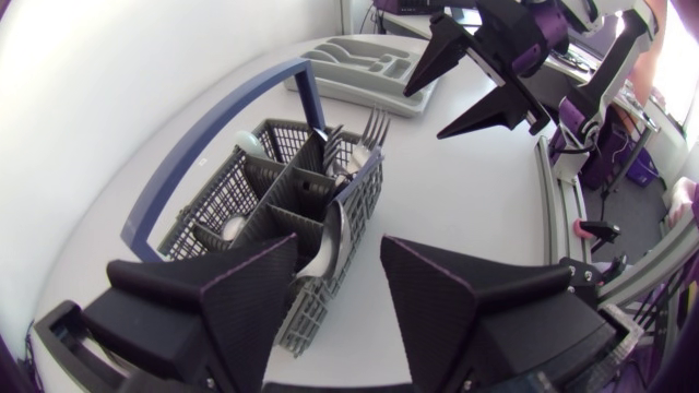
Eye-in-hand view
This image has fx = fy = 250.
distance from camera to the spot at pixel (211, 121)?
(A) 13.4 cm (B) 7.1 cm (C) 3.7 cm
A
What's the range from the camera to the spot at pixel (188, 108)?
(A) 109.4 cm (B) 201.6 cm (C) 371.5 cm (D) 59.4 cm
D
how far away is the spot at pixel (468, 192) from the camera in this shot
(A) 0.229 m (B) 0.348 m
B
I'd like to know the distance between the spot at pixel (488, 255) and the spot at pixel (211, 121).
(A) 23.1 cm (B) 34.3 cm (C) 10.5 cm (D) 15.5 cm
B
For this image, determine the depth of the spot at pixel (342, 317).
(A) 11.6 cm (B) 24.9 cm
B
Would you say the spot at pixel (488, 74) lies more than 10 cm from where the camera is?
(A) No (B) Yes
B
